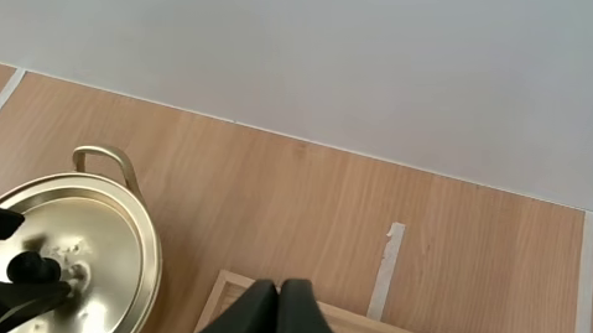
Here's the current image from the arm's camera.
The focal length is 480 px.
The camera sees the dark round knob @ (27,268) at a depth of 328 mm.
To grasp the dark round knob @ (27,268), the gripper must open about 21 mm.
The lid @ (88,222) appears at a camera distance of 375 mm.
